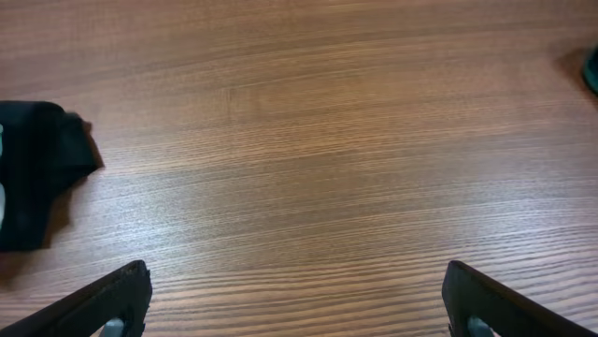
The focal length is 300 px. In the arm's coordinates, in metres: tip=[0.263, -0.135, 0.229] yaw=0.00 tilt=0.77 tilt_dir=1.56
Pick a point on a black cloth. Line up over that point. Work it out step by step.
Black cloth: pixel (47, 160)
Spot straight below the gripper: (295, 270)
Offset right in the picture ~ -0.268 m
Offset up in the picture ~ 0.109 m
Picture right, in the arm's axes = (cos(yaw), sin(yaw)) = (cos(0.00), sin(0.00)) = (1.000, 0.000)
Picture up, in the arm's axes = (-sin(yaw), cos(yaw)) = (0.000, 1.000)
Move = offset right * picture right + offset up * picture up = -0.268 * (1.000, 0.000) + 0.109 * (0.000, 1.000) = (-0.268, 0.109) m
Goal = tip + move = (0.263, -0.135) + (-0.268, 0.109) = (-0.005, -0.026) m
Length of the move = sqrt((-0.268)**2 + 0.109**2) = 0.289 m
Lined up before moving (within 0.02 m)? 0.289 >= 0.02, so no
